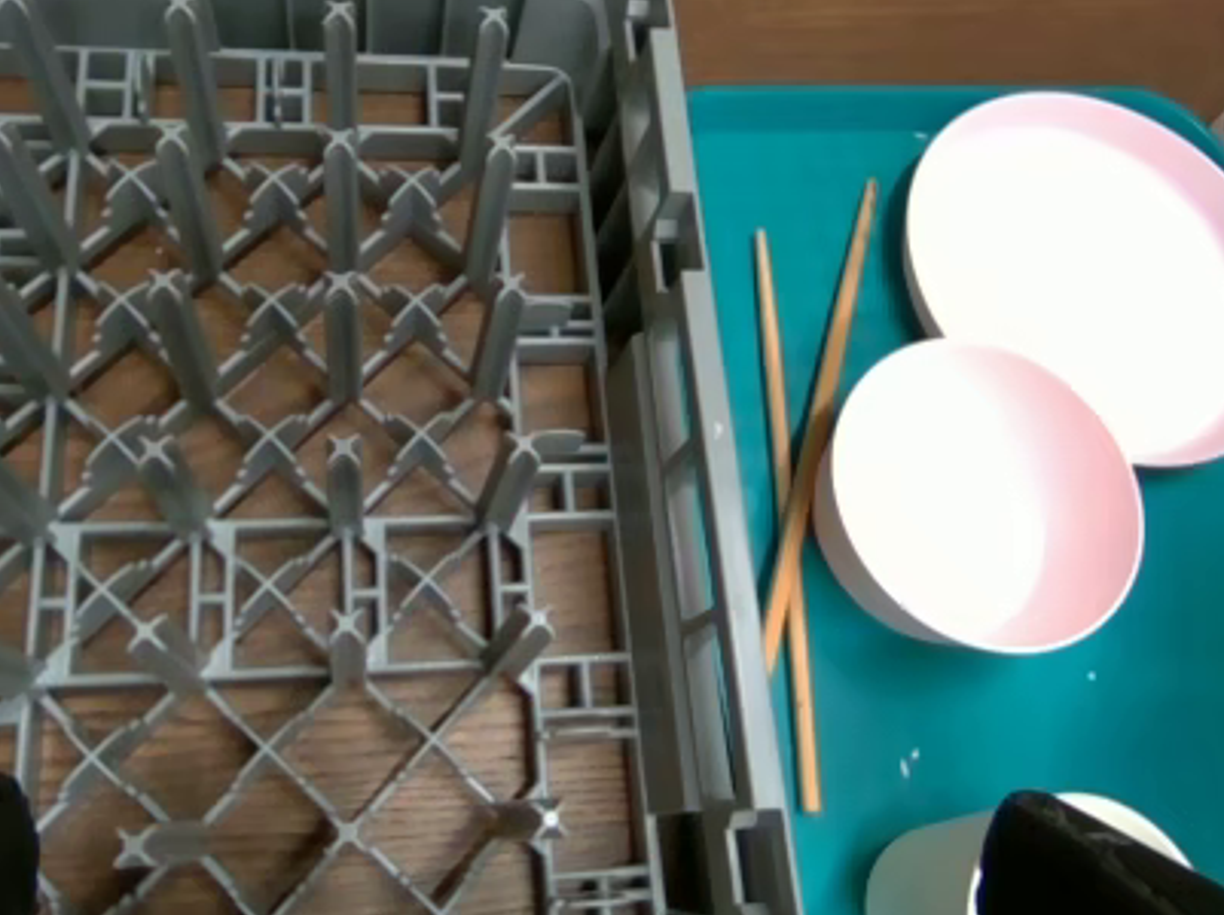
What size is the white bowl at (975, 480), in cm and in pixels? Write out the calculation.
Actual size ≈ 11.3 cm
Edges: (956, 641), (1009, 350)
Size in the image = sqrt((1009 - 956)^2 + (641 - 350)^2) = 296 px
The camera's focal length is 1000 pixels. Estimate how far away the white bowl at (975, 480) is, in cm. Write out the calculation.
Distance = focal length * actual size / size in the image = 1000 * 11.3 / 296 = 38.2 cm
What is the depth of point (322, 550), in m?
0.35
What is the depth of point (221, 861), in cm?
31.8
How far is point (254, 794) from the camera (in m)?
0.33
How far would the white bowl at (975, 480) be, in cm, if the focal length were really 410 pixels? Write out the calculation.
Distance = focal length * actual size / size in the image = 410 * 11.3 / 296 = 15.7 cm
